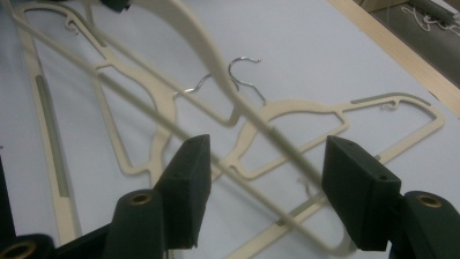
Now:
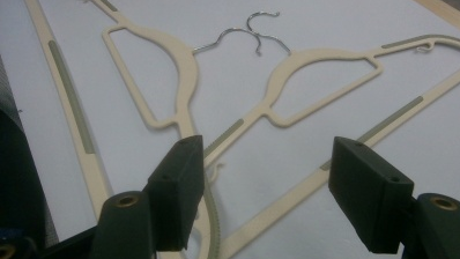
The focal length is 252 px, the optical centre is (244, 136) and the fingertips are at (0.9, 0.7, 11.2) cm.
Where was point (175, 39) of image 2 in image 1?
[157, 81]
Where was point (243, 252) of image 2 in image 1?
out of view
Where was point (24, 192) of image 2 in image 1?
out of view
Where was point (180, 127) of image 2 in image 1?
[151, 175]
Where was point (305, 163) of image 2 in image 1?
[263, 217]
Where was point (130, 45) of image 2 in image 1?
[114, 84]
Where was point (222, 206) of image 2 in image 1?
out of view
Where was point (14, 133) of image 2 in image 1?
out of view
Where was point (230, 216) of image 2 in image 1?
out of view
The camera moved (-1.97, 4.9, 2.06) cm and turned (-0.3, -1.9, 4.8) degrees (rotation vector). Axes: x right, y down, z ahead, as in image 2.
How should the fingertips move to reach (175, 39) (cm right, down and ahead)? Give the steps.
Same point in image 1: (157, 81)
Lens distortion: small
With the camera's turn undone = (157, 81) rotated by (0.3, 1.9, -4.8) degrees = (162, 87)
Shift in y = 87 - 39 = 48 px
Pixels from centre = 87 - 136 = -49 px
Depth = (focal length * move down - pixels from centre * move ahead) / shift = (252 * 4.9 - (-49) * 2.06) / 48 = (1234.8 - (-100.94)) / 48 = 1335.74 / 48 = 27.8 cm
Right of the camera = (x - centre x) * depth / focal length = (175 - 244) * 27.8 / 252 = -7.6 cm
Down from the camera = (y - centre y) * depth / focal length = (39 - 136) * 27.8 / 252 = -10.7 cm
From the fingertips = (right, down, depth) - fingertips = (-7.6, -10.7, 27.8) - (0.9, 0.7, 11.2) = (-8.5, -11.4, 16.6) cm
Between the fingers? no
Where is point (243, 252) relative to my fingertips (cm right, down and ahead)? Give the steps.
Same point in image 1: out of view, so can't triangulate
Depth ≈ 16.8 cm
Right of the camera = (x - centre x) * depth / focal length = (243 - 244) * 16.8 / 252 = -0.1 cm
Down from the camera = (y - centre y) * depth / focal length = (252 - 136) * 16.8 / 252 = 7.7 cm
From the fingertips = (right, down, depth) - fingertips = (-0.1, 7.7, 16.8) - (0.9, 0.7, 11.2) = (-1.0, 7.0, 5.6) cm
Between the fingers? no
